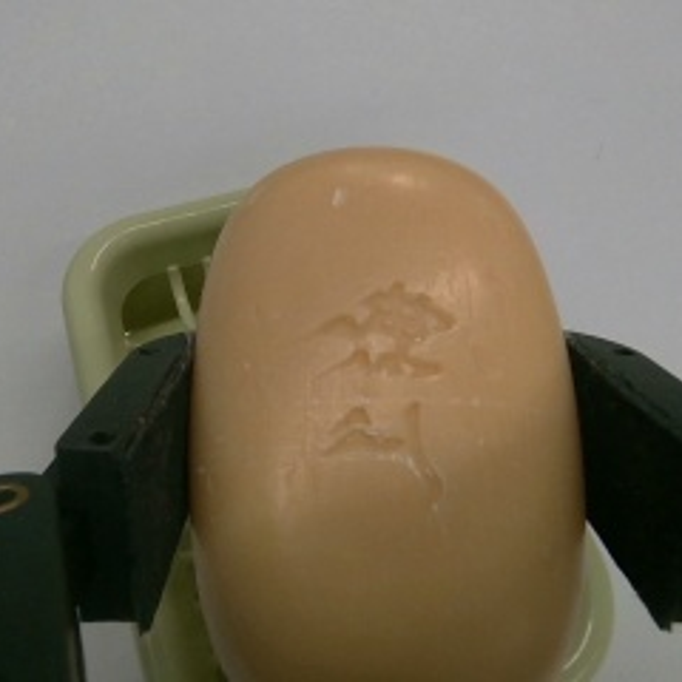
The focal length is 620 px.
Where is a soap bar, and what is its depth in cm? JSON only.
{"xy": [390, 495], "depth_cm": 7.2}
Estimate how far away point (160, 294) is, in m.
0.156
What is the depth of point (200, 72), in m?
0.212
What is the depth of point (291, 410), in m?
0.076
